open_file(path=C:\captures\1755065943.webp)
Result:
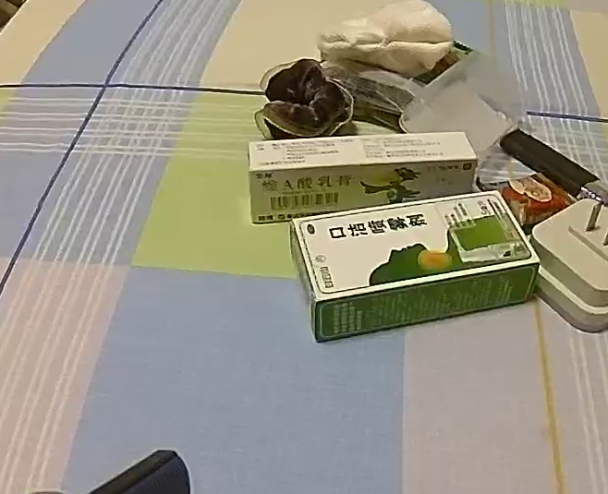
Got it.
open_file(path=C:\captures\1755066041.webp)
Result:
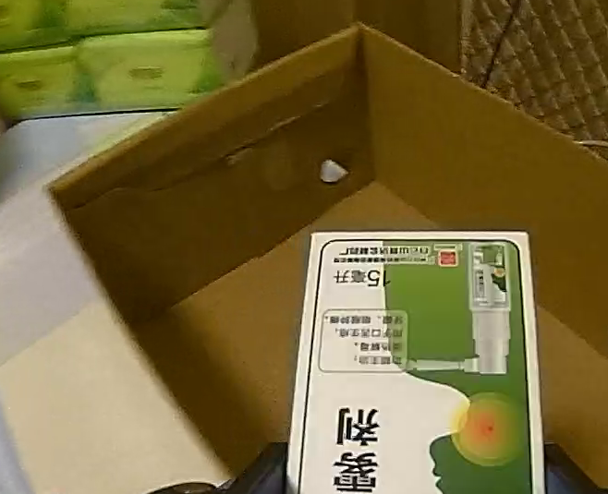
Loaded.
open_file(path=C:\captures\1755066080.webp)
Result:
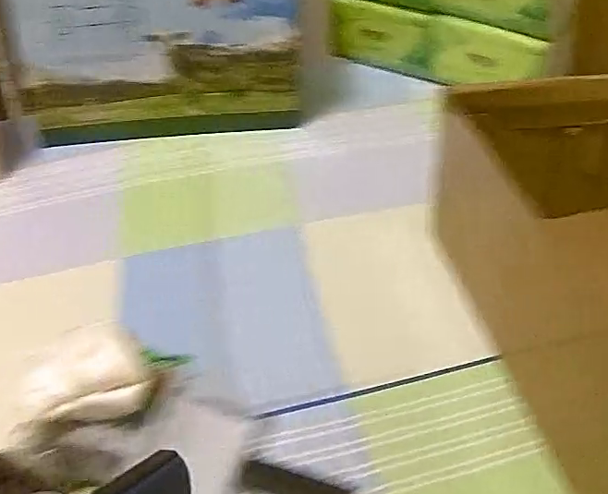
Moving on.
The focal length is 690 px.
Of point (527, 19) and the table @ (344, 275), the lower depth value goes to the table @ (344, 275).
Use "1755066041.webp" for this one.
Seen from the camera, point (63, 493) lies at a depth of 37.6 centimeters.
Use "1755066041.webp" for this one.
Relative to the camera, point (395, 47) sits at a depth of 39.6 centimeters.
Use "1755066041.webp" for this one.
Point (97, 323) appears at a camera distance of 46.2 centimeters.
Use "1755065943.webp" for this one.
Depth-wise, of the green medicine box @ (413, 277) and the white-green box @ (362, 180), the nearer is the green medicine box.
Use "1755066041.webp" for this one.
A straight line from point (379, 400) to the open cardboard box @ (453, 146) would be 28.2 centimeters long.
